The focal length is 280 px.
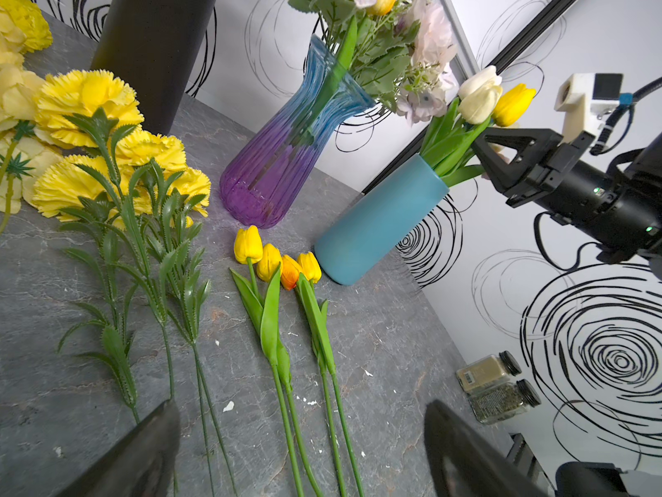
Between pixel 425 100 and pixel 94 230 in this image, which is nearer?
pixel 94 230

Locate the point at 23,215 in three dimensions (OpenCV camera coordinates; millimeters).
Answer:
(-243, -25, 195)

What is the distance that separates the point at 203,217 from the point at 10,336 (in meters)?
0.213

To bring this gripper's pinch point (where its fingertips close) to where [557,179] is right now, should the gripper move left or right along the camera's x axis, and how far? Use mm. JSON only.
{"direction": "right", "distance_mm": 243}

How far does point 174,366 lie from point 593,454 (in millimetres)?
800

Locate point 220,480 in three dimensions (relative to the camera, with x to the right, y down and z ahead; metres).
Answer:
(-0.082, 0.160, 0.195)

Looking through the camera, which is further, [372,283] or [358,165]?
[358,165]

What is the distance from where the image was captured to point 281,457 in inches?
9.40

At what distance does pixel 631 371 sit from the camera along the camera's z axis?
0.587m

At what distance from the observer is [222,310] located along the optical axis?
284 mm

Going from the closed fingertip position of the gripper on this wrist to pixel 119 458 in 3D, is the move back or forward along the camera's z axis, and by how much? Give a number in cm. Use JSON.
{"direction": "back", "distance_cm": 3.2}

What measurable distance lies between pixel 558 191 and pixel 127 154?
440 mm

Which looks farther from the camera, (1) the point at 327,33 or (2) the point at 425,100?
(2) the point at 425,100

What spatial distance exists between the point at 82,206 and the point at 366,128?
72.9 centimetres

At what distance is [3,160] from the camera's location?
0.179 m

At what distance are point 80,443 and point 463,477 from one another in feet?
0.683

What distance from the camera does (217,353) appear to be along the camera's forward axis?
0.251m

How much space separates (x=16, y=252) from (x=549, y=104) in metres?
1.003

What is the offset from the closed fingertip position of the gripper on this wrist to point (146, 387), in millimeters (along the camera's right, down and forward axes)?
(-128, 46, 98)

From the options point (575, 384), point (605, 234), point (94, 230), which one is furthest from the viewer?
point (575, 384)

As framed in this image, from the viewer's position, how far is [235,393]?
0.241 m

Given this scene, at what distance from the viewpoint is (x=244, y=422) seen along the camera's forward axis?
23.3cm

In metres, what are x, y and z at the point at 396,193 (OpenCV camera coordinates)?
(0.091, -0.073, 0.408)

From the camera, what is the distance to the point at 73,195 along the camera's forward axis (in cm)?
20.2

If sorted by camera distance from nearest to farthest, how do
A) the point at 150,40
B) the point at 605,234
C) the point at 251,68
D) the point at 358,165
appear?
the point at 150,40, the point at 605,234, the point at 251,68, the point at 358,165

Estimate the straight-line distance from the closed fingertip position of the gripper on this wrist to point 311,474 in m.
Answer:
0.198

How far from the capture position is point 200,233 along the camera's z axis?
32.5 cm
